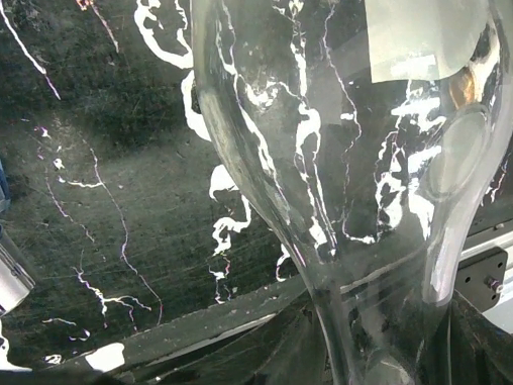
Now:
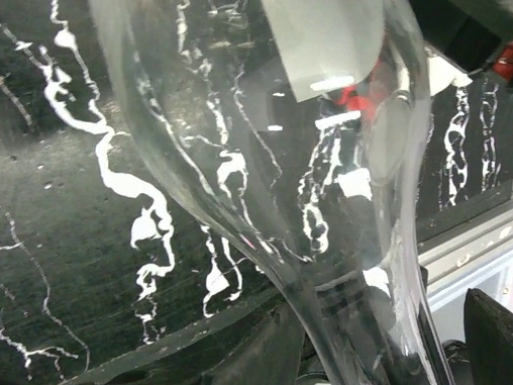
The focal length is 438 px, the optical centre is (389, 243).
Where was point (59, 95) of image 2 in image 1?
[147, 21]
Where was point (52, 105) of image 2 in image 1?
[140, 32]
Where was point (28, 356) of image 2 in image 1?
[105, 303]
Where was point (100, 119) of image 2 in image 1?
[187, 52]
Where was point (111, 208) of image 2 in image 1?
[192, 152]
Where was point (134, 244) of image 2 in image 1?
[213, 194]
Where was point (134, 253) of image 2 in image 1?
[212, 204]
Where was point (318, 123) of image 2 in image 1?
moved
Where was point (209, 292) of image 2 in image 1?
[283, 254]
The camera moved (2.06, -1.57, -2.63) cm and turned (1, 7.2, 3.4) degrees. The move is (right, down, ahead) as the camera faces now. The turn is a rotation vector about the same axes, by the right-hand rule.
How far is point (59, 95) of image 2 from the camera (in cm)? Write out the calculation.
Match in image 1: (147, 21)
Lens distortion: too large to triangulate
Estimated depth ≈ 19.1 cm
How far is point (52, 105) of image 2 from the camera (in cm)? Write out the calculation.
Match in image 1: (140, 32)
Lens distortion: too large to triangulate
Estimated depth ≈ 19.1 cm
